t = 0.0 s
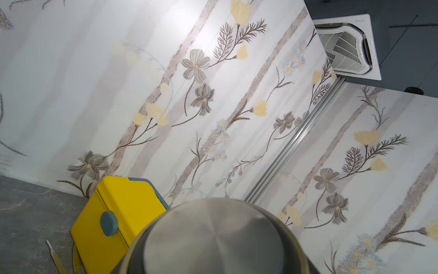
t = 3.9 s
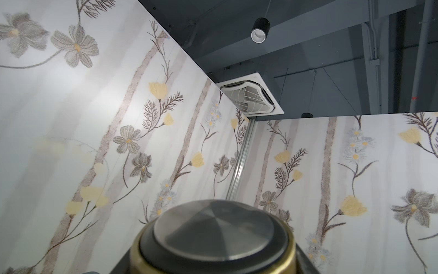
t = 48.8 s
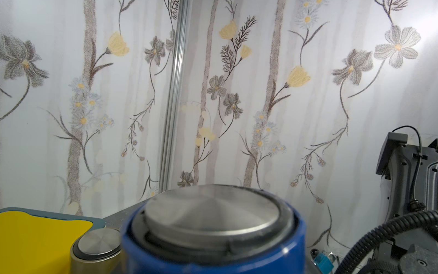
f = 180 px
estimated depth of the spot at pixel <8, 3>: 405 millimeters.
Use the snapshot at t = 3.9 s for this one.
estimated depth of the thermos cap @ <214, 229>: 74 millimeters.
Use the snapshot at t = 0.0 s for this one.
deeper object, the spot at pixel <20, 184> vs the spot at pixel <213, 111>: The spot at pixel <213, 111>.
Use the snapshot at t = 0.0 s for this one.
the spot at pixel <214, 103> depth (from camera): 680 millimeters.
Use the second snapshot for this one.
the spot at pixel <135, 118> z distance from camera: 670 millimeters.
